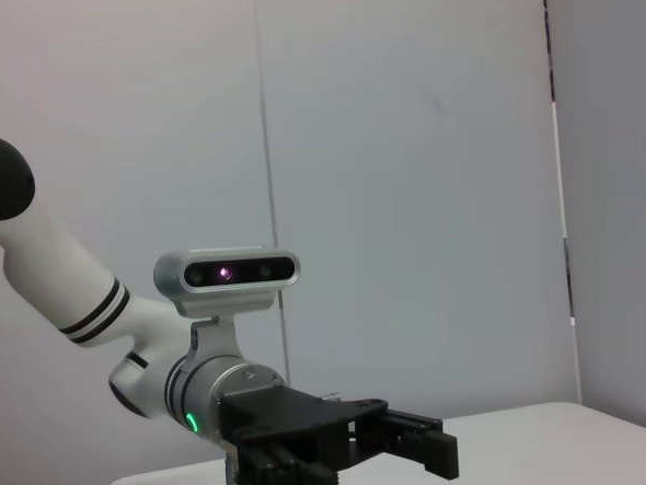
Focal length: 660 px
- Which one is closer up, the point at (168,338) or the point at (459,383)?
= point at (168,338)
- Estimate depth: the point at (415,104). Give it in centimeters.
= 93.7
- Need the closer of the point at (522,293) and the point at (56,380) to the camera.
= point at (56,380)
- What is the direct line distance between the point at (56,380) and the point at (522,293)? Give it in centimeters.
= 64.0
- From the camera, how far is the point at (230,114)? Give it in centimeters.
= 88.3
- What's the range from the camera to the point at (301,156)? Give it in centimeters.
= 90.4
